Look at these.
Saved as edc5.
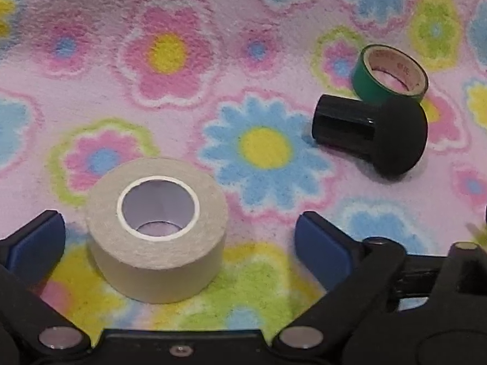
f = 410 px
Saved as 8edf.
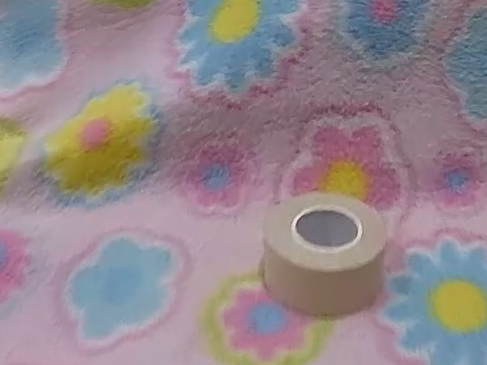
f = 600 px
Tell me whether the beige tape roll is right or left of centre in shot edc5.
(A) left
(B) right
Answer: (A) left
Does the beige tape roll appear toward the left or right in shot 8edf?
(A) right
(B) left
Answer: (A) right
